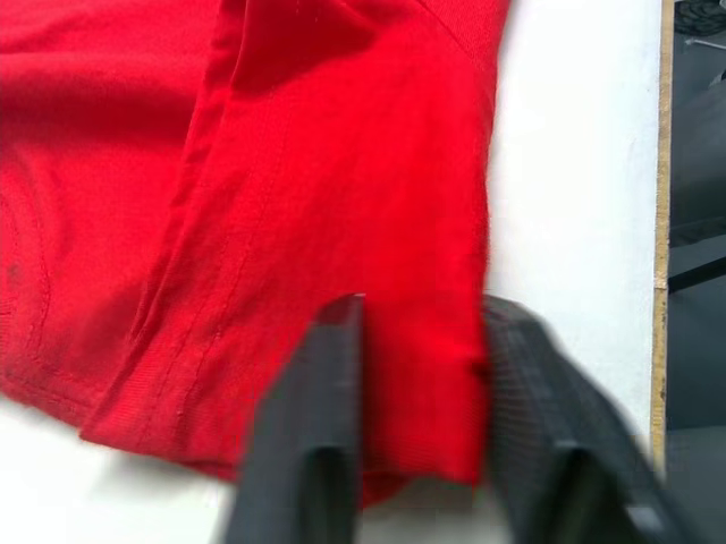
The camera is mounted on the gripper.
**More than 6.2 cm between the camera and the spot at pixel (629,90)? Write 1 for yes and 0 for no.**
1

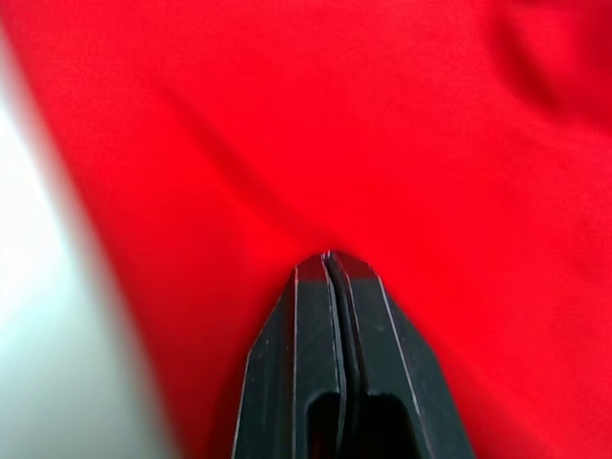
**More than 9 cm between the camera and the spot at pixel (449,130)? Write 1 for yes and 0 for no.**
1

